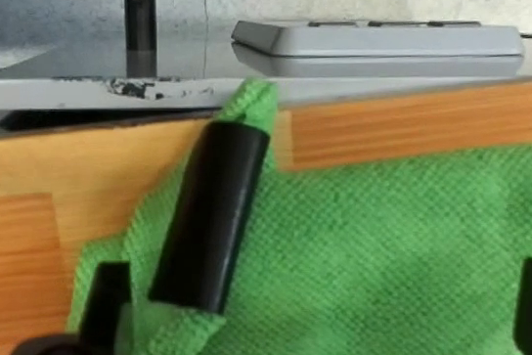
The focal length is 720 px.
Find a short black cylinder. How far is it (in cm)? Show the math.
Position in the image: (213, 220)
Opposite edges: (185, 307), (236, 122)
Apparent size = sqrt((236 - 185)^2 + (307 - 122)^2) = 192 px
Real size ≈ 5.2 cm
Depth = focal length * real size / apparent size = 720 * 5.2 / 192 = 19.5 cm
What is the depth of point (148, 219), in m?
0.204
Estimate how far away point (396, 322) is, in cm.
21.4
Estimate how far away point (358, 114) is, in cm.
20.9
